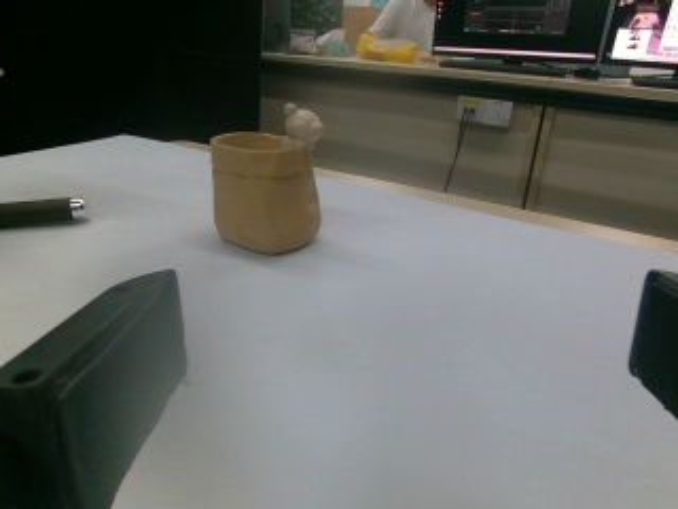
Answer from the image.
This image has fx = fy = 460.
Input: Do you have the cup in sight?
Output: Yes.
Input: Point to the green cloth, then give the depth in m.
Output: The camera can't see the green cloth from here.
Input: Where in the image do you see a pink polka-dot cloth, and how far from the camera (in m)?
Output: I don't see a pink polka-dot cloth.
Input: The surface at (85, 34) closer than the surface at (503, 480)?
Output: No.
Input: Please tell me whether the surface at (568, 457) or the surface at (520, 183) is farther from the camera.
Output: The surface at (520, 183) is farther.
